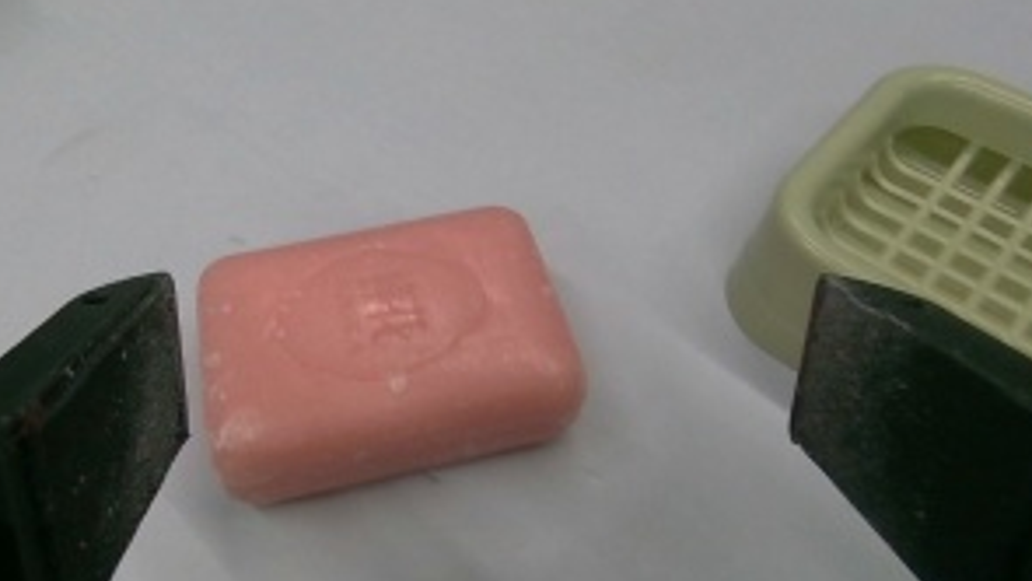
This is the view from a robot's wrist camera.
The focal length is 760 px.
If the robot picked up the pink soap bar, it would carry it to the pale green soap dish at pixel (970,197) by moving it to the right in the frame.
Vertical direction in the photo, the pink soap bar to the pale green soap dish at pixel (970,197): up.
